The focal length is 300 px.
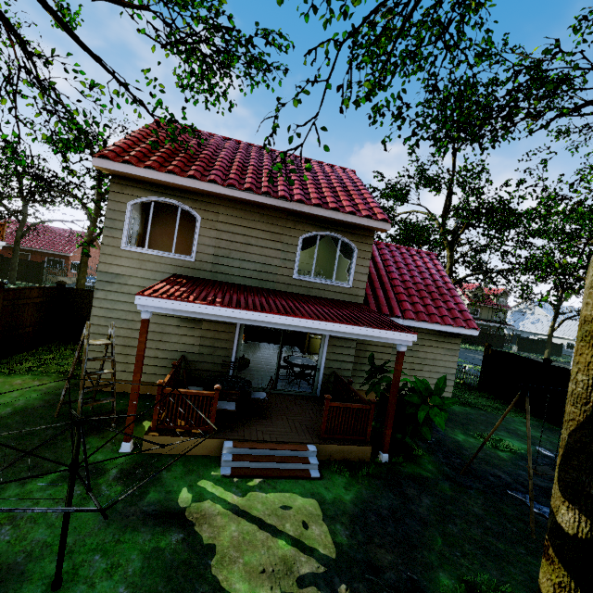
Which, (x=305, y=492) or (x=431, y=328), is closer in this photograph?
(x=305, y=492)

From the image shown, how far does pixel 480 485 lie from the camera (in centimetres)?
675

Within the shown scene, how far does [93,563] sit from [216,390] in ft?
10.1

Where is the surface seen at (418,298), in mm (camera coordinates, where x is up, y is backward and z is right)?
(-93, -11883, 4883)

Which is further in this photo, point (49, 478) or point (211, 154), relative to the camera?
point (211, 154)

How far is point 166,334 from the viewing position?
874 centimetres

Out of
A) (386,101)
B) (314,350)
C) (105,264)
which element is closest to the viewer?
(105,264)

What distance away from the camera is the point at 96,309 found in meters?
8.34

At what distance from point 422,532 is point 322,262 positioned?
31.1 ft

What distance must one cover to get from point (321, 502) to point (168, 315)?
6259mm

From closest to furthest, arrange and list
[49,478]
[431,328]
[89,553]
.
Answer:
[89,553] < [49,478] < [431,328]

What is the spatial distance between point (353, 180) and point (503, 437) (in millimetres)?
10721

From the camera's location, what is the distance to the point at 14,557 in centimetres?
357

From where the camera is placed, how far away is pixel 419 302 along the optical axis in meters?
11.7

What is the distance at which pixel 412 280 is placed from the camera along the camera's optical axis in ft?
42.0

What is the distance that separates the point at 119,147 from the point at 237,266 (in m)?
4.62

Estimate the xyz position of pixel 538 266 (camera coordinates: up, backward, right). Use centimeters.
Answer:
(181, -1781, 1456)

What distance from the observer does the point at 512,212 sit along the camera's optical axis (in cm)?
1556

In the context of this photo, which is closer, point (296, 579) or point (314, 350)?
point (296, 579)

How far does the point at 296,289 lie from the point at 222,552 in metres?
6.63

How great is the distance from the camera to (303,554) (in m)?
4.24

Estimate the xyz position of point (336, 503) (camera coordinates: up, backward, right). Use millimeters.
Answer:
(-3765, -5391, 733)

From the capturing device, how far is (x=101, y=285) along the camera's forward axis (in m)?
8.32
